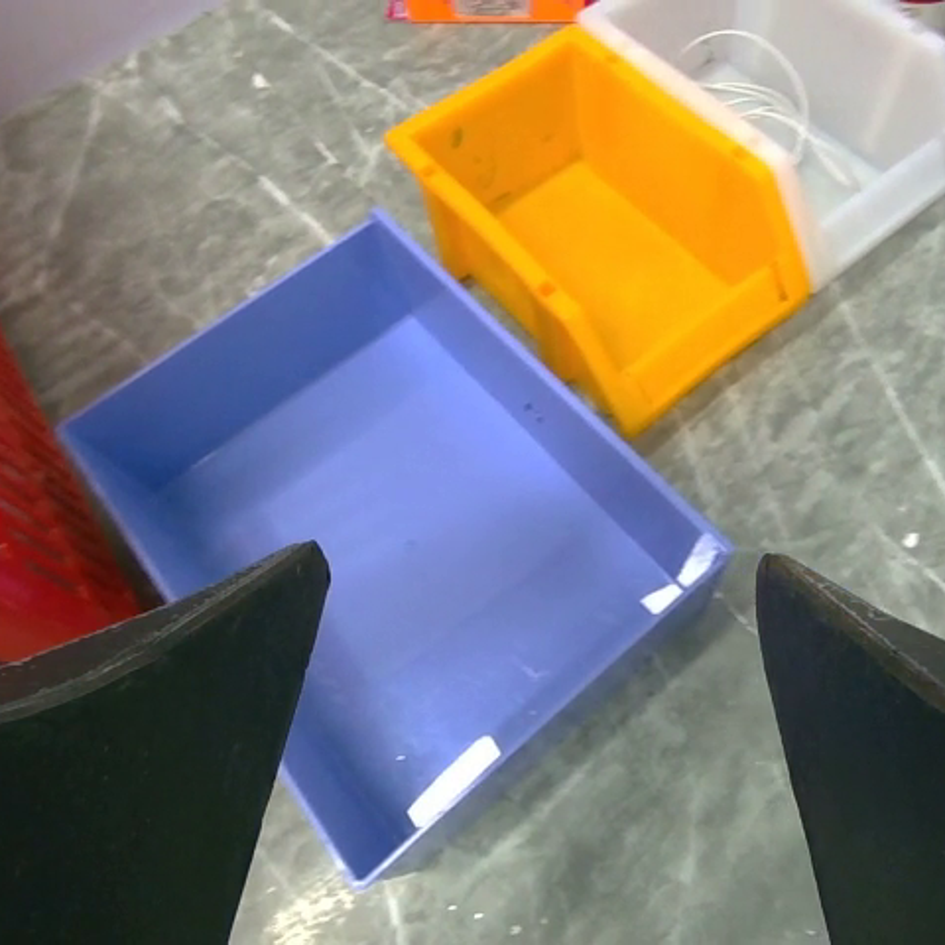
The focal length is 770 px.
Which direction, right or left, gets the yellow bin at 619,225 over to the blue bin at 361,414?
left

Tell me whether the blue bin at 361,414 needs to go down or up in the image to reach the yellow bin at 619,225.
up

